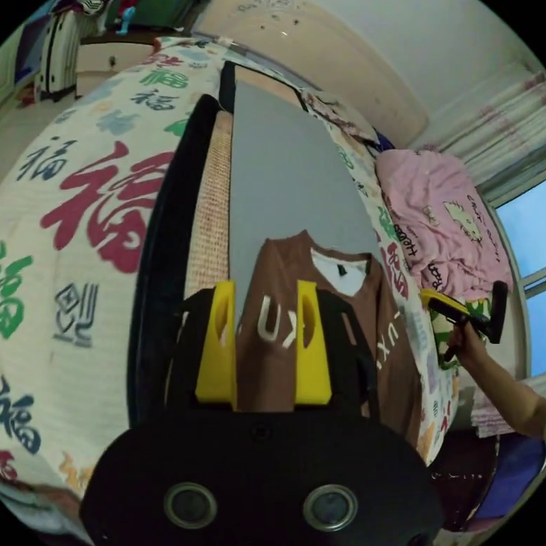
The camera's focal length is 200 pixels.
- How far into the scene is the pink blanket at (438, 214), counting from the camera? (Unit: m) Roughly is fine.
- Roughly 0.68 metres.
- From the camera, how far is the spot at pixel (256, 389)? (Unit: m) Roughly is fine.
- Roughly 0.23 metres.
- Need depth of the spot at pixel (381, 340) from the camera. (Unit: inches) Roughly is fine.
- Roughly 15 inches.
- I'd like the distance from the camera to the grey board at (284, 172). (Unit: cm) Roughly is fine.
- Roughly 44 centimetres.
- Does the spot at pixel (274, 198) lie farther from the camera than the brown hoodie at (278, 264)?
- Yes.
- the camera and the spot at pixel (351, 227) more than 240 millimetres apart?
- Yes.
